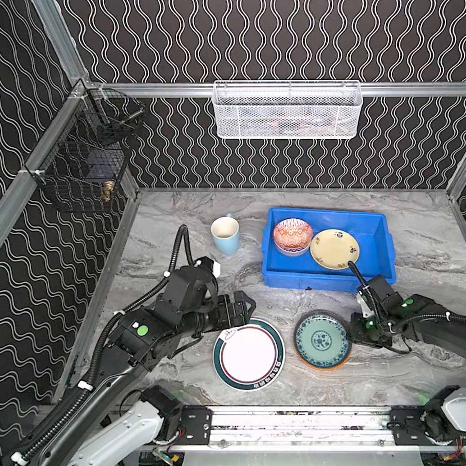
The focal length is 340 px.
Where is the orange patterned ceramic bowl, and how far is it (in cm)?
(290, 234), 104.6 cm
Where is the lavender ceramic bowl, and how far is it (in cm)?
(287, 252), 97.8 cm
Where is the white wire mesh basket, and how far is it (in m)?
(296, 102), 0.604 m
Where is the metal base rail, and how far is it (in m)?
(219, 428), 0.768 m
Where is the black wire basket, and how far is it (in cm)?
(83, 172), 95.6 cm
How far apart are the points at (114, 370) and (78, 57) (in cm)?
82.6
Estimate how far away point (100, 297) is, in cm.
100.8
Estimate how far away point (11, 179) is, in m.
0.695
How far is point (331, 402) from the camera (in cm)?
79.4
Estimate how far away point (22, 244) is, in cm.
73.5
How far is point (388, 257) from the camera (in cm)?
94.0
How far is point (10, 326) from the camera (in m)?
0.694
